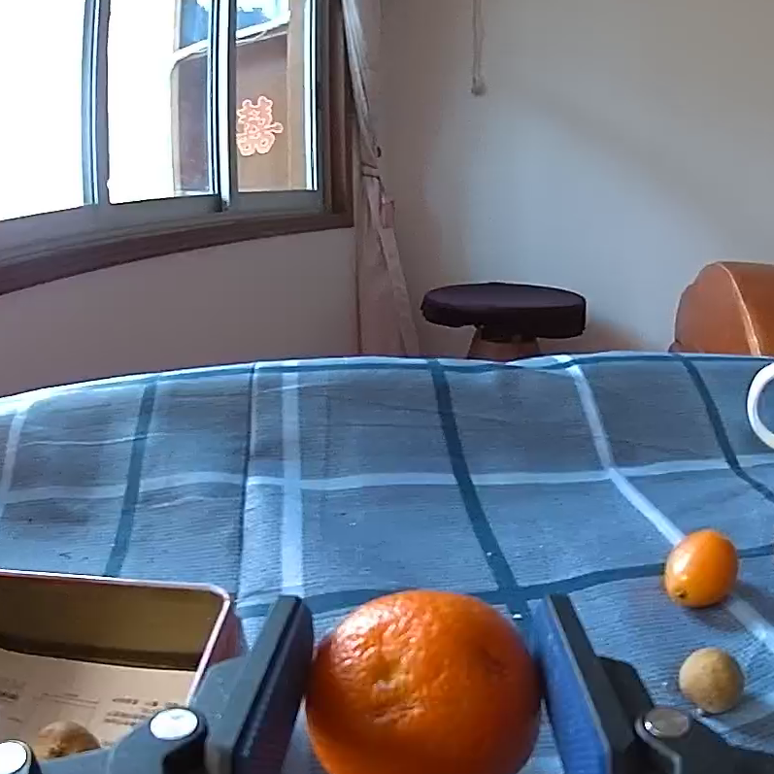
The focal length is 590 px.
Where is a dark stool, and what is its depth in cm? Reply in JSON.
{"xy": [500, 308], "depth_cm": 197.4}
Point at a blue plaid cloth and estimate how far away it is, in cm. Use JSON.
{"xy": [398, 474], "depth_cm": 36.2}
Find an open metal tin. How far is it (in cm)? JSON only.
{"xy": [87, 594], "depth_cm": 20.7}
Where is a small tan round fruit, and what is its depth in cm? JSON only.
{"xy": [711, 679], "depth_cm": 19.4}
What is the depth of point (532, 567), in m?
0.295
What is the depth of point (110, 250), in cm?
121.5
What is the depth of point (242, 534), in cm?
31.0
